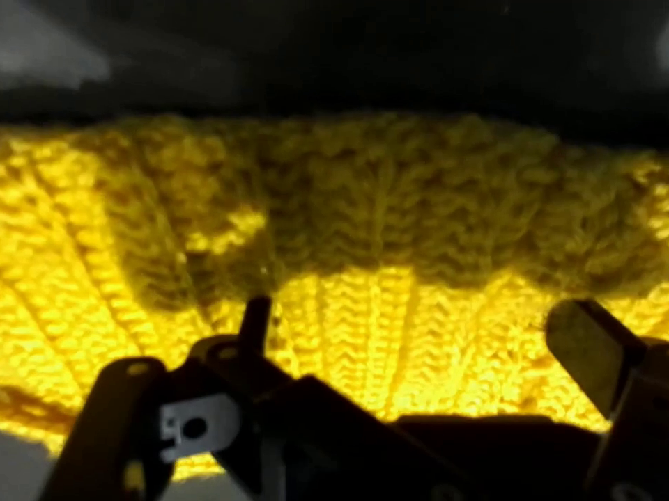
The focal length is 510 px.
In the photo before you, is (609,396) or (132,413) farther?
(609,396)

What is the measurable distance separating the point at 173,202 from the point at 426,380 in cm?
10.2

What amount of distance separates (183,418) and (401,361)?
0.077 meters

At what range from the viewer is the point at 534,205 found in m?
0.122

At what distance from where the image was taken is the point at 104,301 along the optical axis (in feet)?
0.443

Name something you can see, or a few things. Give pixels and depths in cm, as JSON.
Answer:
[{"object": "knitted cloth", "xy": [13, 278], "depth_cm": 12.6}]

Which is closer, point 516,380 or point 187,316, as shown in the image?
point 187,316

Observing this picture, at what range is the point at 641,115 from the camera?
0.128 m

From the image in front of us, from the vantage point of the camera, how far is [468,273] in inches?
5.27

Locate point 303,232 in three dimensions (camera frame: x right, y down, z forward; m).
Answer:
(-0.008, -0.005, 0.125)

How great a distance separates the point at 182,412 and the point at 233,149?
0.058 metres

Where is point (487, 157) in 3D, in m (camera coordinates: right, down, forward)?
(0.034, -0.021, 0.114)

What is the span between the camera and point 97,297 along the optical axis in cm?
13.4

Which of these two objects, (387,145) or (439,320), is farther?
(439,320)

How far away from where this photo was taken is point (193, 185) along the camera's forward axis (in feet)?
0.379

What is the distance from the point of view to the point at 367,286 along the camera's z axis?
5.41 inches

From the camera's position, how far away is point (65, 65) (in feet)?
0.361

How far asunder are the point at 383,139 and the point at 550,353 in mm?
98
